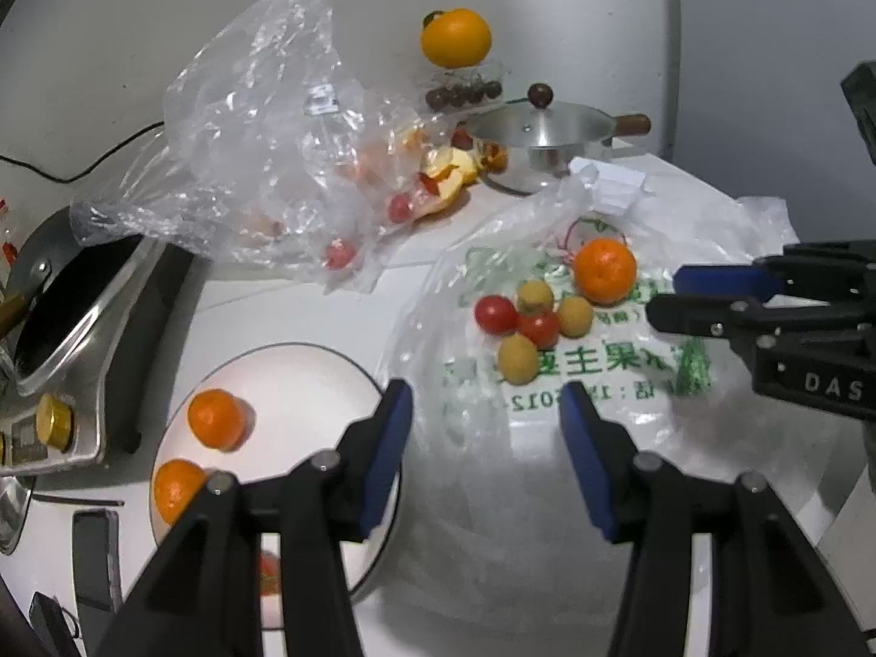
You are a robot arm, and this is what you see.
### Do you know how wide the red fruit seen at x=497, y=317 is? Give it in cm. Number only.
2.7

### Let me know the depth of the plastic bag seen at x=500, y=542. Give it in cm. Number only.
14.9

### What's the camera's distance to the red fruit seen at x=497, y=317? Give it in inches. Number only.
9.0

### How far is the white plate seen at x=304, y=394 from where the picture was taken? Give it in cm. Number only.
21.0

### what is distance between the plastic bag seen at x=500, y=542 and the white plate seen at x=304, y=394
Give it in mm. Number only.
146

